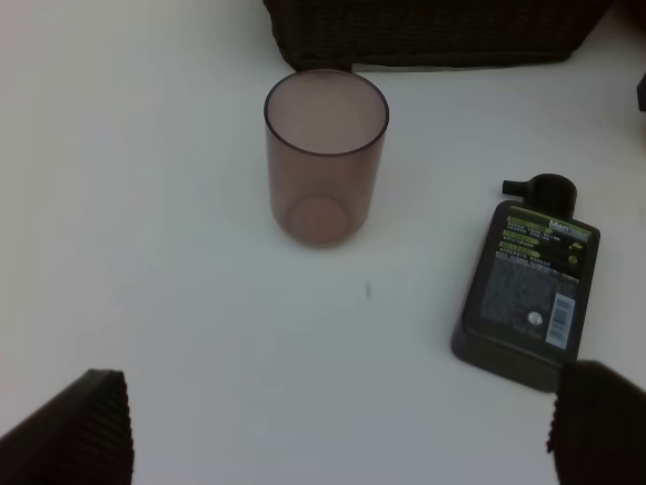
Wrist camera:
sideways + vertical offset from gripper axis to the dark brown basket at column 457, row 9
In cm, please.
right: 9.2 cm, then up: 2.7 cm
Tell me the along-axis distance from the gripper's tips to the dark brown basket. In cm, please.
39.4 cm
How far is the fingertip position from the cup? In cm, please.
30.5 cm
